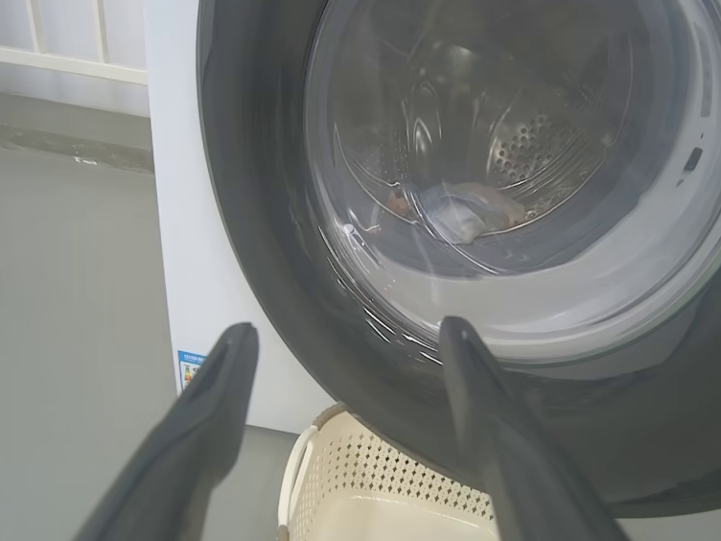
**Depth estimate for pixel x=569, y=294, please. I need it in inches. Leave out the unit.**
19.3

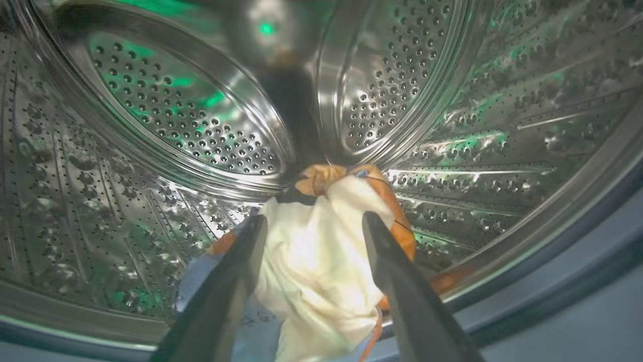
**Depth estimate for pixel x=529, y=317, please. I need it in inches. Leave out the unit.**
4.5

